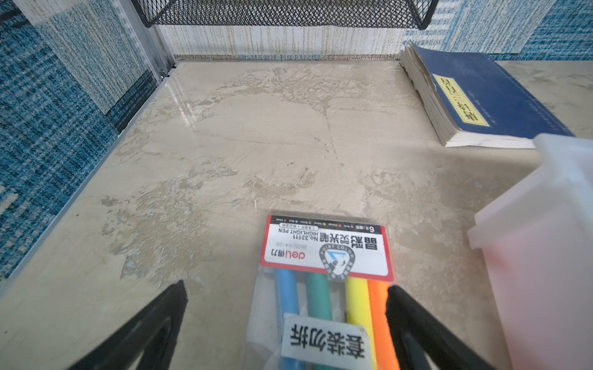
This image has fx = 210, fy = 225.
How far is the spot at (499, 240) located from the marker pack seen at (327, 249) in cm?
11.5
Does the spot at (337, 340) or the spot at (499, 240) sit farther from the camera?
spot at (499, 240)
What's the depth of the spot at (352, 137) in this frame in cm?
24.2
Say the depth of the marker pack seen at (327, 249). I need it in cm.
15.1
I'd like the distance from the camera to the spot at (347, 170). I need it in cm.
21.4
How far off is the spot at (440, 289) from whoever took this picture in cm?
14.8
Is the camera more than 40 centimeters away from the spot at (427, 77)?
no
